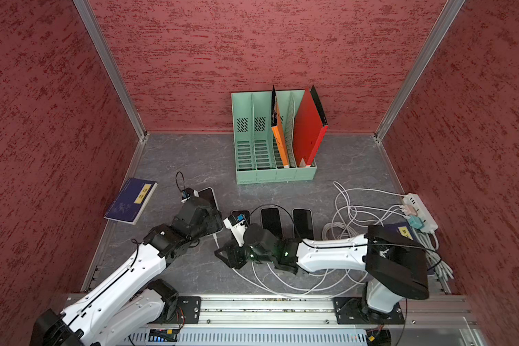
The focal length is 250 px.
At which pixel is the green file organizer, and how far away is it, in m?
(258, 160), 1.128 m
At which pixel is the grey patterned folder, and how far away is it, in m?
(291, 106), 1.049 m
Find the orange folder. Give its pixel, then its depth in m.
(276, 125), 0.829 m
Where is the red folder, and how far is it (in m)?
(308, 139), 0.914 m
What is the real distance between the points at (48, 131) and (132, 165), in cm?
48.8
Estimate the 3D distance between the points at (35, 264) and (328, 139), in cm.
115.8
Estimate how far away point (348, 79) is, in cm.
103.5
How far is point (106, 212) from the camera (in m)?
0.951
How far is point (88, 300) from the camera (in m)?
0.437
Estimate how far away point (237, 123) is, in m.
1.122
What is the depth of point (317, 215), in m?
0.960
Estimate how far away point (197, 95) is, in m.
1.102
